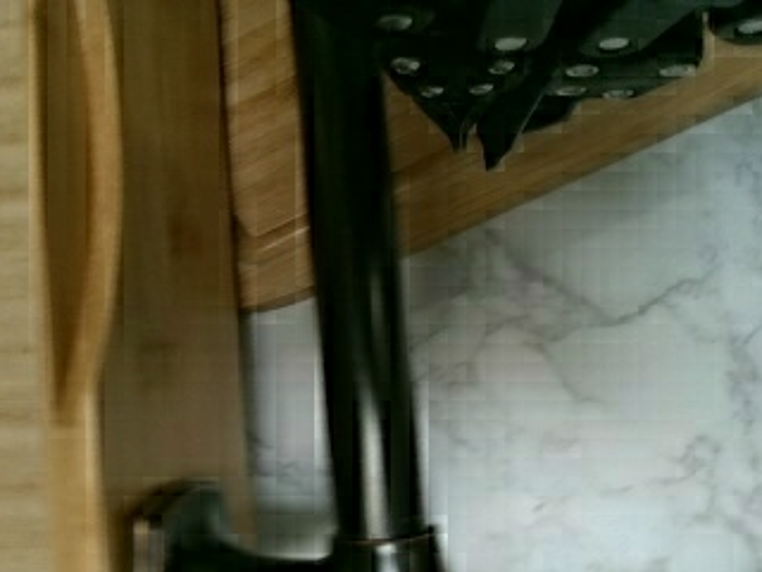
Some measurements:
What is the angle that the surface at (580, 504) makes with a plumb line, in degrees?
90

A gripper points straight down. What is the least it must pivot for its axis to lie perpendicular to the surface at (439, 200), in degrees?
23

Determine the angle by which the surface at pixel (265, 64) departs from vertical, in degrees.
87

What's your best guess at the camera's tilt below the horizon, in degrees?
82

